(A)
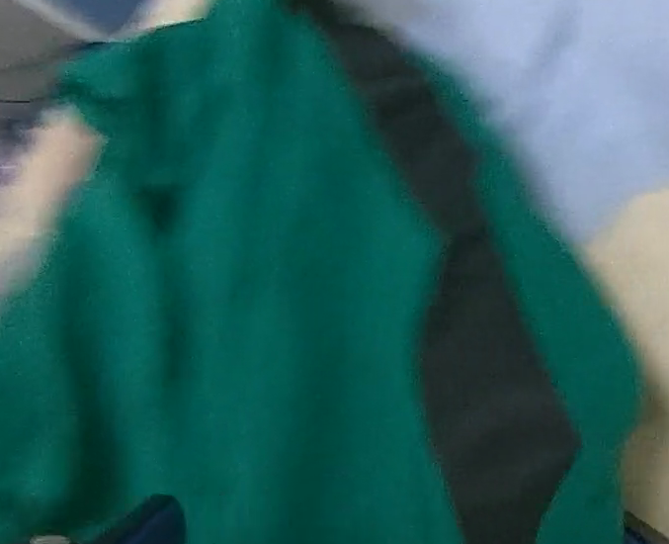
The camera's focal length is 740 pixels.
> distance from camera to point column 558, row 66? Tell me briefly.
The depth is 222 millimeters.
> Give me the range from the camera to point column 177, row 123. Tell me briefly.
I'd estimate 392 millimeters.
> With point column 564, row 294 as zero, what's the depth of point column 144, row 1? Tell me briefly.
Point column 144, row 1 sits 1230 millimeters further back.
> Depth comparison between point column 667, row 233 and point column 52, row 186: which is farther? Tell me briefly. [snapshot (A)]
Point column 52, row 186, it's more distant.
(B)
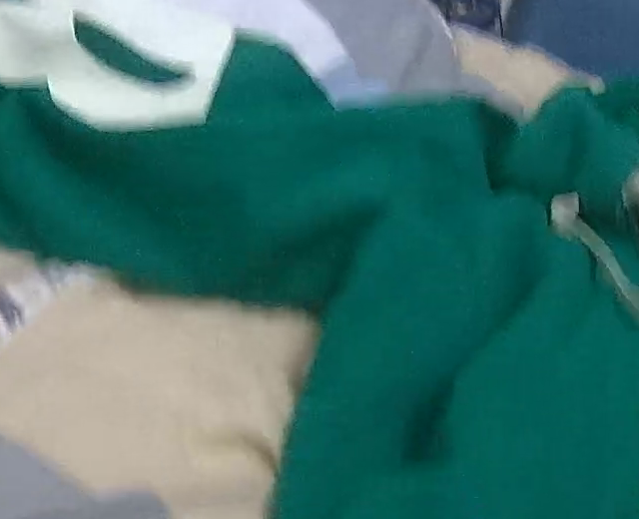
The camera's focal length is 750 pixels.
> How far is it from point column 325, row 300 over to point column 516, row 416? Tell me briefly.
I'd say 120 millimeters.
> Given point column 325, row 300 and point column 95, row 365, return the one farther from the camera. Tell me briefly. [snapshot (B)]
Point column 325, row 300 is further.
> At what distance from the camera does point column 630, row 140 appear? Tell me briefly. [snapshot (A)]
Depth: 193 millimeters.
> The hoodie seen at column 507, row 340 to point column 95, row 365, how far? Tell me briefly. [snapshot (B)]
About 210 millimeters, straight-line.
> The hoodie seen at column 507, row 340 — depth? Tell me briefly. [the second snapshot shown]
About 388 millimeters from the camera.
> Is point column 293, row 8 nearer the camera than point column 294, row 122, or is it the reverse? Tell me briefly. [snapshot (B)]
Pretty sure it's point column 294, row 122.
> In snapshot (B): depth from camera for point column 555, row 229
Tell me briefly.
About 505 millimeters from the camera.
